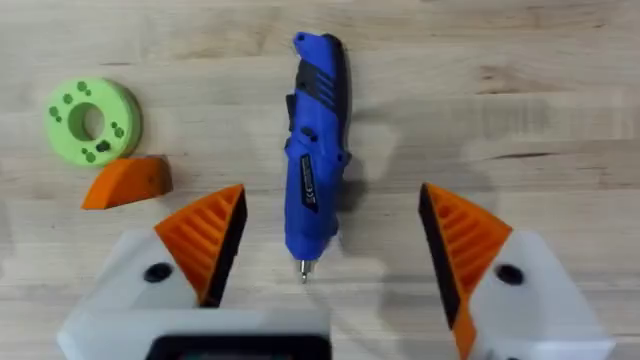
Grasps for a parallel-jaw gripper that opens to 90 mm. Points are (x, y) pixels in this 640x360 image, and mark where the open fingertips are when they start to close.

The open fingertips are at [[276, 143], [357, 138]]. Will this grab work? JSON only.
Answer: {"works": true}

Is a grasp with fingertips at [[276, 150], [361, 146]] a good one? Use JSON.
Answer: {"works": true}

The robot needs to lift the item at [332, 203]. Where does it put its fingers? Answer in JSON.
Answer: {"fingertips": [[277, 148], [361, 148]]}

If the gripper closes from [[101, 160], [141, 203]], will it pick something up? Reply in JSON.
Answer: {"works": true}

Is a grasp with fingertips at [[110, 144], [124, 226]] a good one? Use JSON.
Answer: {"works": true}

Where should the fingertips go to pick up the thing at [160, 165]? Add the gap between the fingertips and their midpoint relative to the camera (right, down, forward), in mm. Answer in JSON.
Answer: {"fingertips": [[109, 144], [127, 226]], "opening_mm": 72, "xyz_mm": [-177, 10, 314]}

